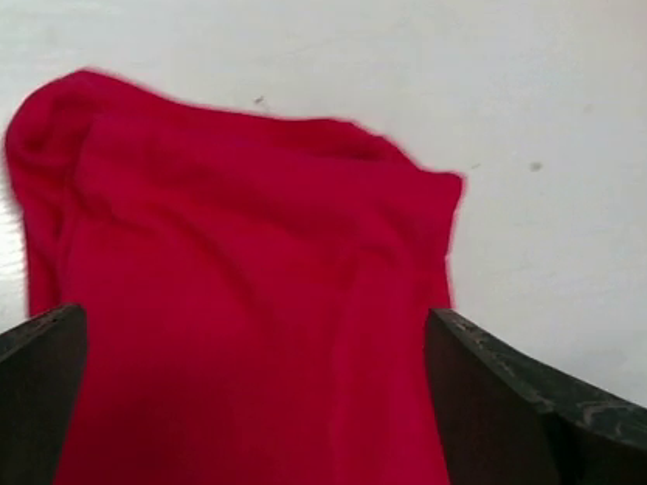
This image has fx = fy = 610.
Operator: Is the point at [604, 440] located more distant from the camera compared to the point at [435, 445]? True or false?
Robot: False
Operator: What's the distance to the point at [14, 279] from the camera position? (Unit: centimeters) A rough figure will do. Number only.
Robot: 26
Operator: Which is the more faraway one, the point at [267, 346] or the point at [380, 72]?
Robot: point at [380, 72]
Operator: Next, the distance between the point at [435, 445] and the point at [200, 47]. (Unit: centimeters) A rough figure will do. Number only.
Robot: 25
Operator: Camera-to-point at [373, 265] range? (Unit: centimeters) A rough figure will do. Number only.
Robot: 34
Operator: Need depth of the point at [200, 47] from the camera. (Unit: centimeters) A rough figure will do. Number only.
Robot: 31
